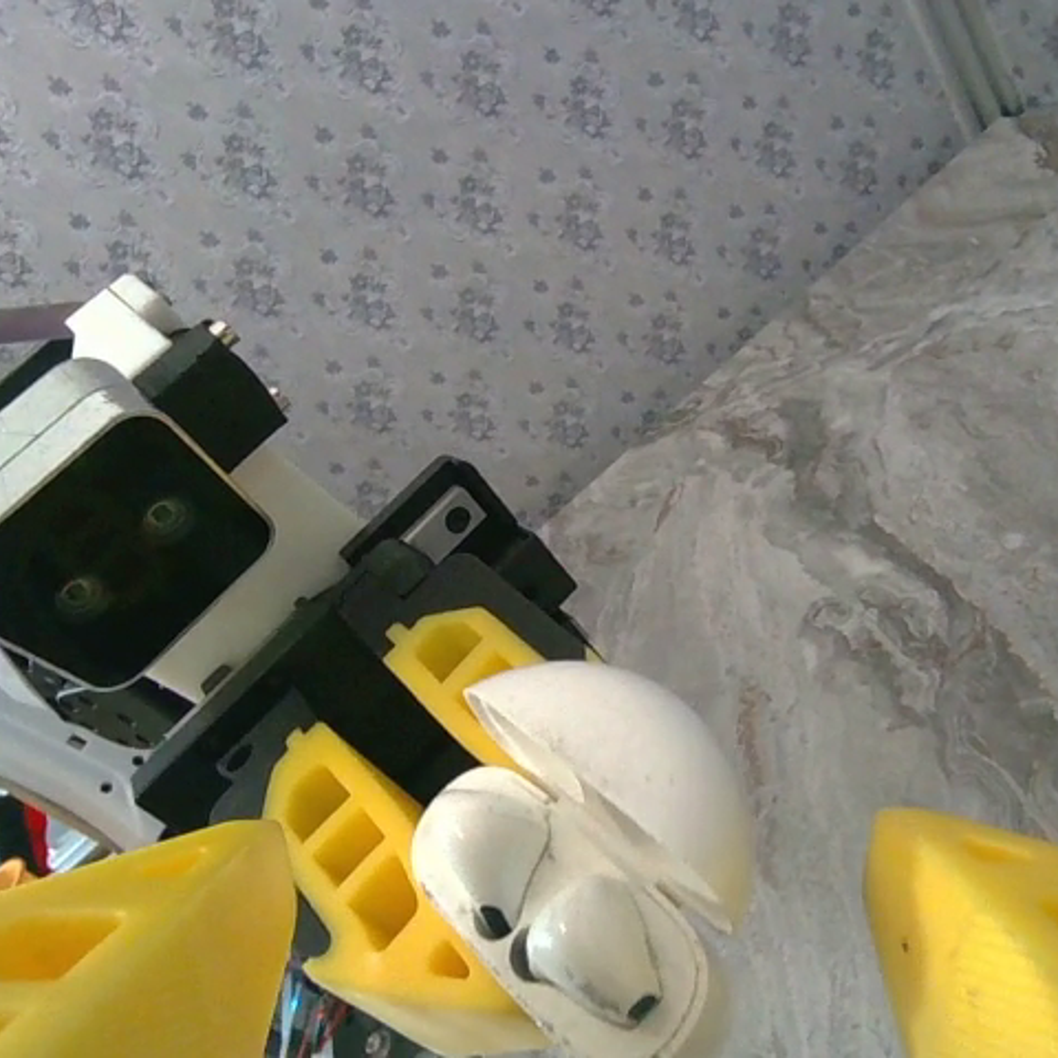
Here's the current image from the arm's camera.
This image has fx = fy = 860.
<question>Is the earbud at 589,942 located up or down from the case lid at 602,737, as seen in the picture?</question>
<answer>down</answer>
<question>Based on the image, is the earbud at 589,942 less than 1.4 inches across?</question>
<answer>yes</answer>
